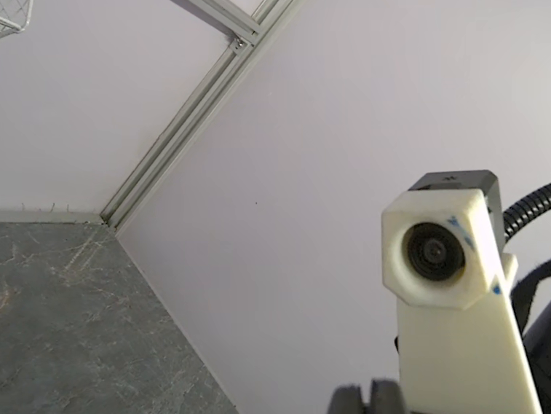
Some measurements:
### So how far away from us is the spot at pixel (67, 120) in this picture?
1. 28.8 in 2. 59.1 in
1.

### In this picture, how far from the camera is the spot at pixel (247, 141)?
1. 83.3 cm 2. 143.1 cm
1.

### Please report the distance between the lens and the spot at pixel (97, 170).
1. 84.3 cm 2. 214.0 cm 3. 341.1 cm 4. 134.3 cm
1.

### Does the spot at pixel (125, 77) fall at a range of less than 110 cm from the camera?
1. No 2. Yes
2.

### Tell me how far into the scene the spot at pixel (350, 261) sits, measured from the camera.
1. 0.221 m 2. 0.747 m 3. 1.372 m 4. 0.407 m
2.

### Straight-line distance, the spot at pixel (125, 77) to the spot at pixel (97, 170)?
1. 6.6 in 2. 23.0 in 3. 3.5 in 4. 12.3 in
1.

